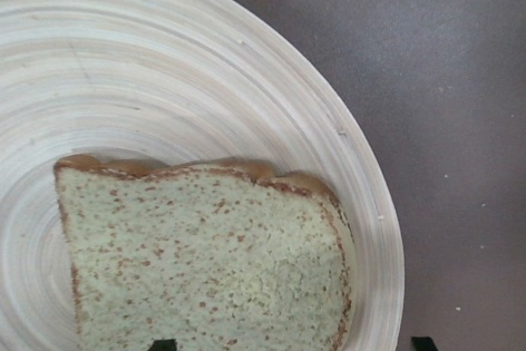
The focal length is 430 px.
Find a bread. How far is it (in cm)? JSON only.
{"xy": [222, 257], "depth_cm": 20.9}
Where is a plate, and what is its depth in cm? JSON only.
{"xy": [100, 51], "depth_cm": 19.3}
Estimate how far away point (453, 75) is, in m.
0.23
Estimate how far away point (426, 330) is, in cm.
25.8
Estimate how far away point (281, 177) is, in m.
0.20
